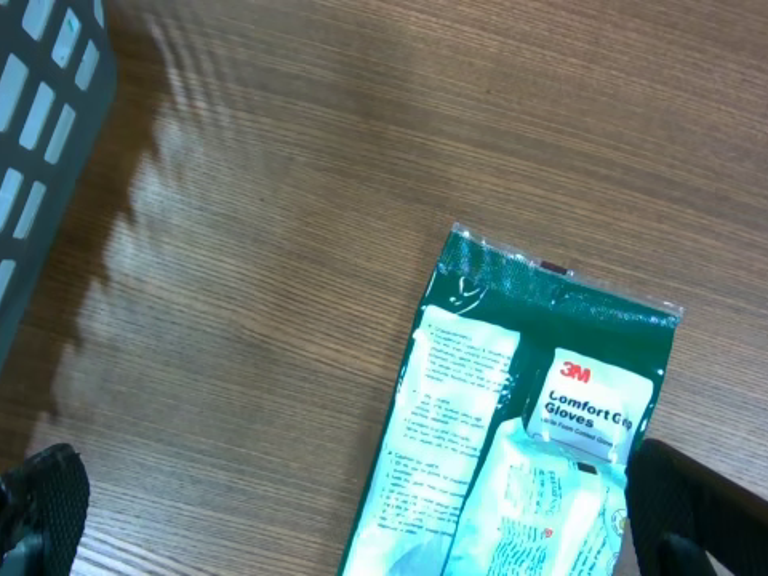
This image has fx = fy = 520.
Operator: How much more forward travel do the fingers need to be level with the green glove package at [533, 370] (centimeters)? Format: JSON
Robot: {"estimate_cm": 15.5}
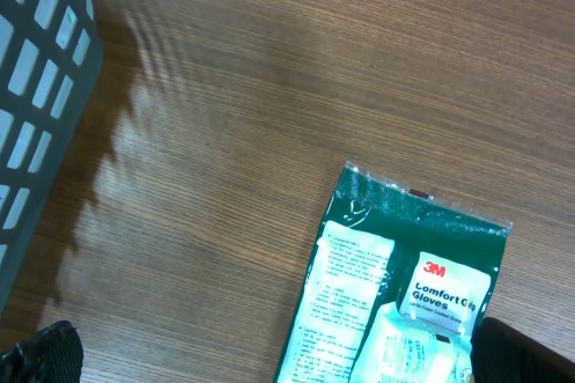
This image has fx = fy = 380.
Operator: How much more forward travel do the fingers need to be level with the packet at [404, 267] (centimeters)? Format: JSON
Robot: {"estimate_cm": 15.5}
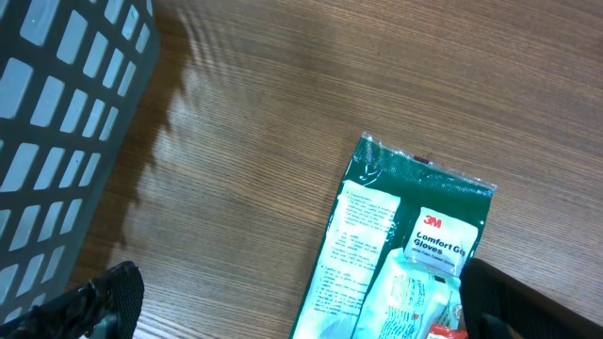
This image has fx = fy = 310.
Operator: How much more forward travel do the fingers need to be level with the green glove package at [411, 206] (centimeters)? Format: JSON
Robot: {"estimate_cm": 16.1}
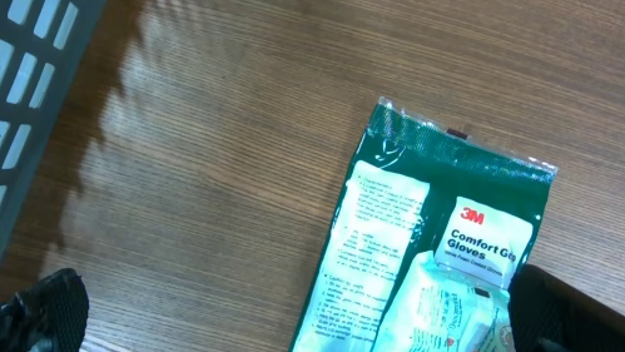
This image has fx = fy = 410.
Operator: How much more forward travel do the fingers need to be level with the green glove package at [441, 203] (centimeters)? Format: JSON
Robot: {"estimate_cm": 15.8}
